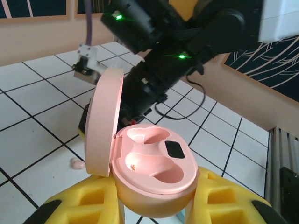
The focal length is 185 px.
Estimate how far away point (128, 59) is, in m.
0.71
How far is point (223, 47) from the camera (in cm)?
18.9
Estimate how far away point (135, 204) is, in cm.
7.2
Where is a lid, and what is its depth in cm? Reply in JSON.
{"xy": [105, 126], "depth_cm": 7.0}
